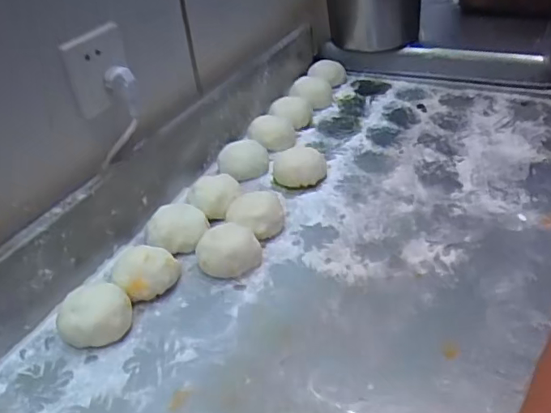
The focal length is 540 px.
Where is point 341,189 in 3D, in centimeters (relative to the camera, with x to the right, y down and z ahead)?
(9.1, -2.4, 74.5)

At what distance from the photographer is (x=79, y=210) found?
620mm

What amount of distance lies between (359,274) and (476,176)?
0.25m

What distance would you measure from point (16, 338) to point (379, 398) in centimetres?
37.4

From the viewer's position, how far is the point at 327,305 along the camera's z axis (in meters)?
0.58

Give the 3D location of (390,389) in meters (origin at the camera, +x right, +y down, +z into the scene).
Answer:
(0.105, 0.167, 0.491)

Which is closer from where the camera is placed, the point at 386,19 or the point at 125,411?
the point at 125,411

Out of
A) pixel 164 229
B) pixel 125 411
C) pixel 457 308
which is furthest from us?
pixel 164 229

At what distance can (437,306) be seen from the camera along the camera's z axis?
56.6cm

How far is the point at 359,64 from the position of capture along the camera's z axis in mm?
980

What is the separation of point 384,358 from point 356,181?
297 millimetres

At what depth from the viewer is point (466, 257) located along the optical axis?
0.62 metres

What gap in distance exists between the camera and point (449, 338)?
527 mm

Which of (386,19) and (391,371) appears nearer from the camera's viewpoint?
(391,371)

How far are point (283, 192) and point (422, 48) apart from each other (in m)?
0.42

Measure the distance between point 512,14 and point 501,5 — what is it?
2.7 centimetres

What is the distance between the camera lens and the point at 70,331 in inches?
22.03

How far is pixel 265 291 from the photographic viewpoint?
0.61 meters

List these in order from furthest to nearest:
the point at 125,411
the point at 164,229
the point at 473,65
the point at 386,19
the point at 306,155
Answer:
the point at 386,19 > the point at 473,65 > the point at 306,155 > the point at 164,229 > the point at 125,411

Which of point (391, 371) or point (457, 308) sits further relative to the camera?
point (457, 308)

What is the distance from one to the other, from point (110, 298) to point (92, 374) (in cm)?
7.7

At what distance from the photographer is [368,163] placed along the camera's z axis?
0.79 meters

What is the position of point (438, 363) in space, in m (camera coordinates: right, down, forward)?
(0.152, 0.146, 0.502)
